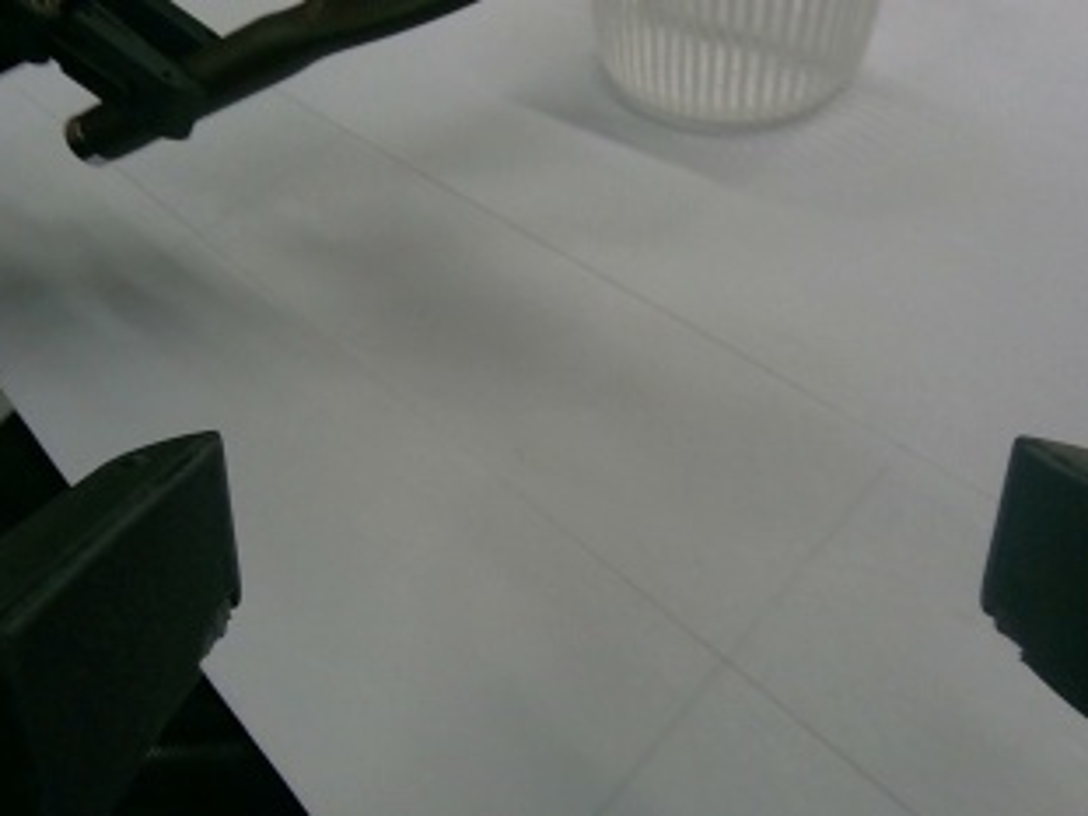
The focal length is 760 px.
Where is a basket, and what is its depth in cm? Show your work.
Pixel: (736, 43)
Edge pixels: (603, 64), (858, 64)
Apparent size = 858 − 603 = 255 px
Real size ≈ 11.3 cm
Depth = focal length × real size ÷ apparent size = 760 × 11.3 ÷ 255 = 33.7 cm
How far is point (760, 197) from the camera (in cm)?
31.7
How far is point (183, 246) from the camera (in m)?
0.358
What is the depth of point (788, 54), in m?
0.310
